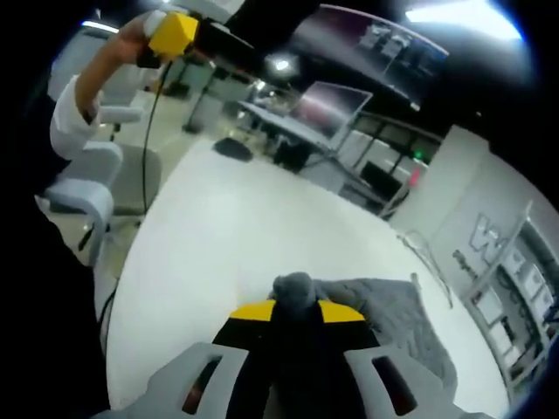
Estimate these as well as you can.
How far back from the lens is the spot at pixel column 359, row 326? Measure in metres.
About 0.076 metres from the camera.

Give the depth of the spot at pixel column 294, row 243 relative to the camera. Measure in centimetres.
Depth: 25.3 centimetres.

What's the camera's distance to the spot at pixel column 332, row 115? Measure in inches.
The camera is 22.0 inches from the spot at pixel column 332, row 115.

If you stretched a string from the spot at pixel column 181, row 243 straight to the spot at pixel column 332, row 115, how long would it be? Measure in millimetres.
Best guess: 606 millimetres.

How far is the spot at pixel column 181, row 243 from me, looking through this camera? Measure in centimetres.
Around 14.5 centimetres.

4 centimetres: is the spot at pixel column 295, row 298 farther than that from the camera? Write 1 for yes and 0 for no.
1

